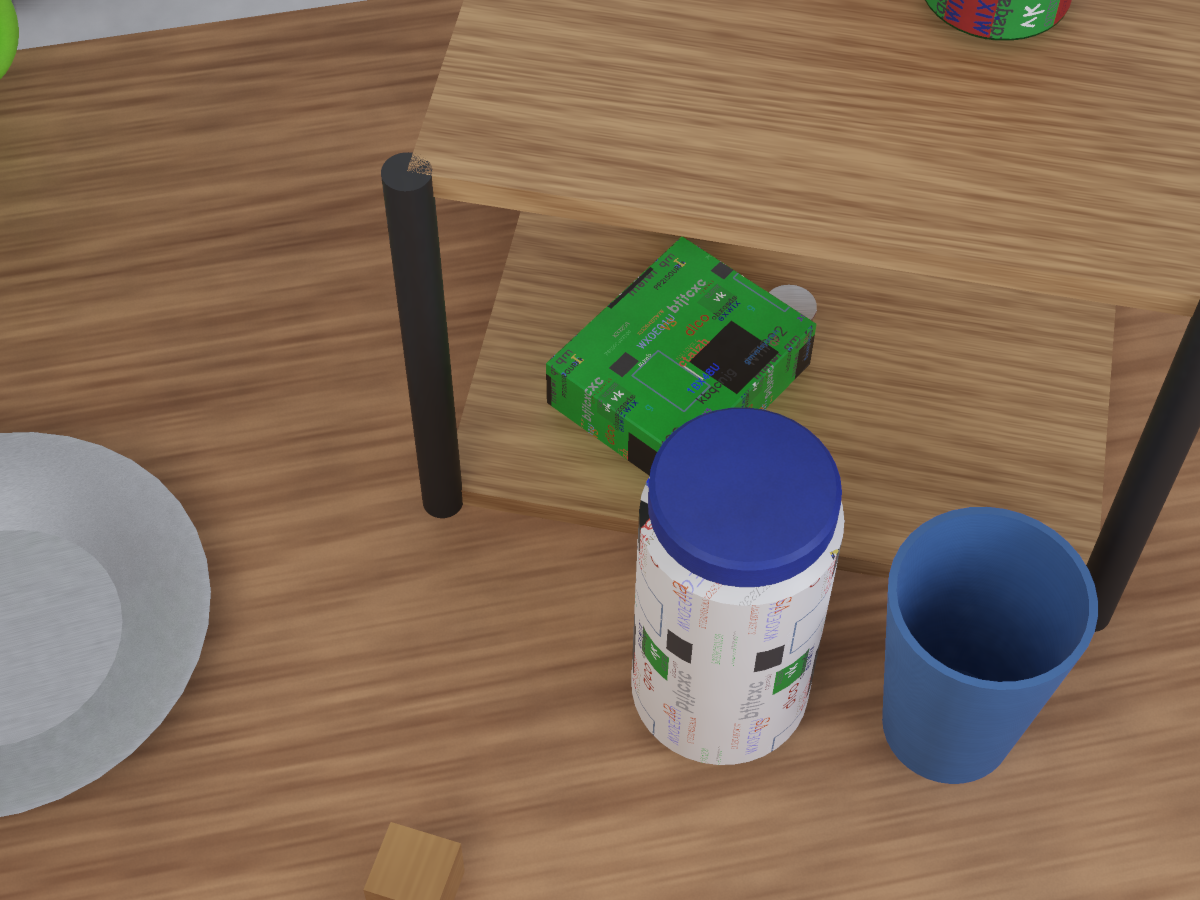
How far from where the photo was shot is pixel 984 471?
0.82m

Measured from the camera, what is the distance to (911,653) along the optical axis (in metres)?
0.67

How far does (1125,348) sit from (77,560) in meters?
0.45

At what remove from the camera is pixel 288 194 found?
91.0cm

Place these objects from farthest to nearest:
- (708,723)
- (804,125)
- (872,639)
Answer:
(872,639)
(708,723)
(804,125)

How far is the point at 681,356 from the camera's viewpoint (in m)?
0.81

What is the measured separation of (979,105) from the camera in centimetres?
66.8

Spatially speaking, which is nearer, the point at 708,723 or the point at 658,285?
the point at 708,723

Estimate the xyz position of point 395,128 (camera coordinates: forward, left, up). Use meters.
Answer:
(0.933, 0.096, 0.151)

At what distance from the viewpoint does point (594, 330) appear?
32.20 inches

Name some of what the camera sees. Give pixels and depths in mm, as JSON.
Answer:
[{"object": "box", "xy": [677, 353], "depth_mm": 812}]

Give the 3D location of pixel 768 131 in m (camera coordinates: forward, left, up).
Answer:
(0.661, -0.056, 0.106)

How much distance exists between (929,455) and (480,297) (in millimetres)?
209

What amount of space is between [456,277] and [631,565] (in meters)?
0.17

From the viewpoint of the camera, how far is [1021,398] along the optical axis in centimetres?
83.7

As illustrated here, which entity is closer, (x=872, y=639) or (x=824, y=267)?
(x=872, y=639)

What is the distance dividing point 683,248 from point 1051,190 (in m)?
0.22

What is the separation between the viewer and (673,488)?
25.46 inches
